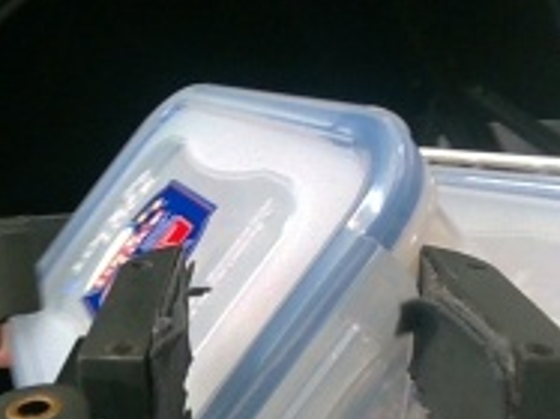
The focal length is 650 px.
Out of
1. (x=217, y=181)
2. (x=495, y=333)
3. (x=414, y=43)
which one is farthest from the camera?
(x=414, y=43)

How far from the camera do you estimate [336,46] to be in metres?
1.51

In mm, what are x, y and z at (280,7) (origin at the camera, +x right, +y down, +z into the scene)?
(-2, -430, 1434)

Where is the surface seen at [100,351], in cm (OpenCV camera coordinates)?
(-2.0, 1.6, 7.1)

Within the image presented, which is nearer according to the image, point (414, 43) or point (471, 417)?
point (471, 417)

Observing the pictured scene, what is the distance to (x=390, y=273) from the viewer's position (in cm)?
10.4

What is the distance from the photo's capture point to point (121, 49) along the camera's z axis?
122.2 centimetres

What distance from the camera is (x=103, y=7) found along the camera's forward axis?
1.19m

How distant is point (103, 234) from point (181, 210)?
0.103ft

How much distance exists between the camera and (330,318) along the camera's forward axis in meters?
0.10

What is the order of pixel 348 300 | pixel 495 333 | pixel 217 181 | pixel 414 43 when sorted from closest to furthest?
pixel 495 333, pixel 348 300, pixel 217 181, pixel 414 43

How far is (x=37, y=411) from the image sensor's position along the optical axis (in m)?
0.07

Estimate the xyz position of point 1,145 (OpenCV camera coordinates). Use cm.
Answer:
(-47.9, -11.0, 110.6)

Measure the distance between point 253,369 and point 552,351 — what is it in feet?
0.15

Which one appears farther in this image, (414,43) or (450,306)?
(414,43)

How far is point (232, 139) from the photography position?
18.3 centimetres

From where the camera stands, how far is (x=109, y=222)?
0.648ft

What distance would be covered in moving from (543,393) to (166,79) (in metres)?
1.27

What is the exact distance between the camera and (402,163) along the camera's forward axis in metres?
0.11

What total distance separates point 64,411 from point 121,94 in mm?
1223

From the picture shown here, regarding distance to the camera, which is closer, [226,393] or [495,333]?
[495,333]

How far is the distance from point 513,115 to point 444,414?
1.38 meters

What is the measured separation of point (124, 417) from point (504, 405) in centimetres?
4.2
